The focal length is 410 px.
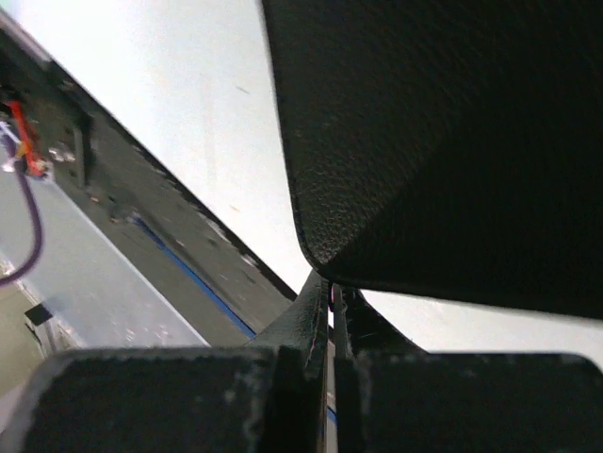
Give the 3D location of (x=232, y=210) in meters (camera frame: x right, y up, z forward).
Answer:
(-0.036, 0.008, 0.216)

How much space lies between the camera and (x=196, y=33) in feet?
0.55

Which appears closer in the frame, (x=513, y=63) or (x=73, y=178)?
(x=513, y=63)

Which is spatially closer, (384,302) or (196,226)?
(384,302)

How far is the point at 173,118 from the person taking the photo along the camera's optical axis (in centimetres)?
20.7

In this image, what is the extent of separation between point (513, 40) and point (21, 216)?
20.90 inches

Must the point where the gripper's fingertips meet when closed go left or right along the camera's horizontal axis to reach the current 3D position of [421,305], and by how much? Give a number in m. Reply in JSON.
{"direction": "right", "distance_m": 0.038}

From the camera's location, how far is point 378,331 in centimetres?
8.5

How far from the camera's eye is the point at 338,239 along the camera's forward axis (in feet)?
0.40

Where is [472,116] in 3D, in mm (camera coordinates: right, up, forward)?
(41, 26, 94)

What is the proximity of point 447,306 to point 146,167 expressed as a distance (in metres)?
0.18

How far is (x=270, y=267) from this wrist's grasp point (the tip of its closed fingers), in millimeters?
76

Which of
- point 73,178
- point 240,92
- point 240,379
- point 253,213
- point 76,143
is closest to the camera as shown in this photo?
point 240,379

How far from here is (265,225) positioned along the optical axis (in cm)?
20.4

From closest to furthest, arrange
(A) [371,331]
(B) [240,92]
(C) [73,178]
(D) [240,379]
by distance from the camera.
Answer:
(D) [240,379] → (A) [371,331] → (B) [240,92] → (C) [73,178]

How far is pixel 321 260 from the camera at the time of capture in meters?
0.13

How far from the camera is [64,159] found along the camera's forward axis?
29.2 cm

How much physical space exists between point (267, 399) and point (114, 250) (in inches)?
13.48

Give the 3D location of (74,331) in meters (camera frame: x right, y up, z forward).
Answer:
(-0.327, -0.152, 0.610)

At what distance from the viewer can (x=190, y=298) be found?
29.3cm

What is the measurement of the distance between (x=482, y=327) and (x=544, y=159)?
83 millimetres

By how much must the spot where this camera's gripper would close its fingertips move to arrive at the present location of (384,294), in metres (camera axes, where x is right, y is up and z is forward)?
(0.025, -0.012, 0.026)

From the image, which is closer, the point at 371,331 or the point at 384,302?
the point at 371,331

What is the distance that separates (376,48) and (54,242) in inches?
17.33

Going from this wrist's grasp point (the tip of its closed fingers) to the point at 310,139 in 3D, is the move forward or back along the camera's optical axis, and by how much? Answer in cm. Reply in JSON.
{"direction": "back", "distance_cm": 3.3}

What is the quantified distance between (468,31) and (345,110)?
3.5cm

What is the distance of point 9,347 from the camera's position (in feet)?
4.81
